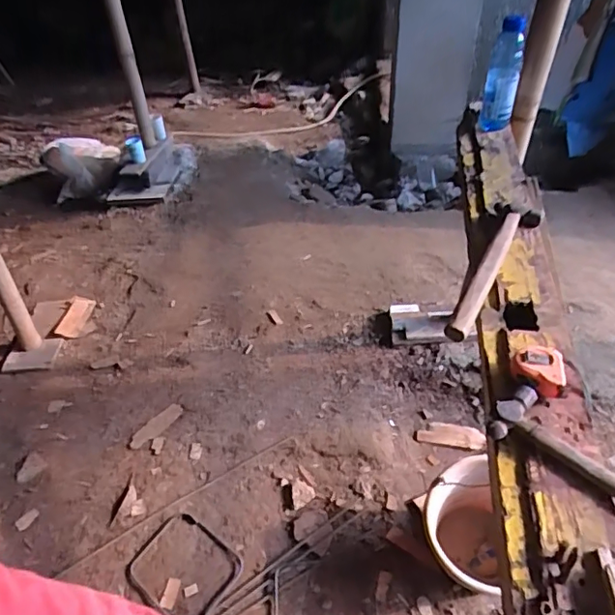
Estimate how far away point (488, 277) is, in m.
0.81
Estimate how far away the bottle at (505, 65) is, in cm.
108.5
